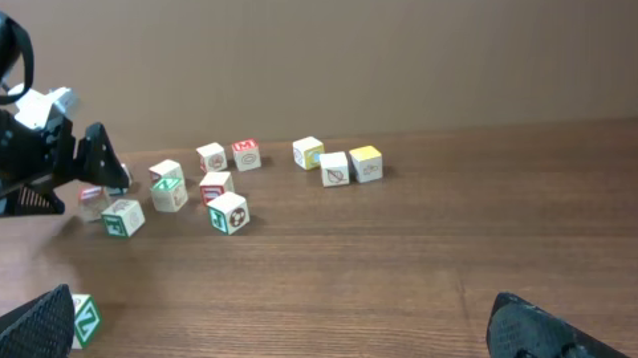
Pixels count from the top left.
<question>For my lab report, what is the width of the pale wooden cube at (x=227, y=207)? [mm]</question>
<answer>Around 43 mm.</answer>
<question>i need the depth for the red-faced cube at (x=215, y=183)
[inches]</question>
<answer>Around 19.2 in.</answer>
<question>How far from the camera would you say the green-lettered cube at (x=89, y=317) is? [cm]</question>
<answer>Around 33.9 cm.</answer>
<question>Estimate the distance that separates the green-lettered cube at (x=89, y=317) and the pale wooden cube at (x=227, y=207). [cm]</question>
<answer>Around 16.0 cm.</answer>
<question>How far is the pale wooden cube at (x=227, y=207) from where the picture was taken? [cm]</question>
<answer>Around 44.2 cm.</answer>
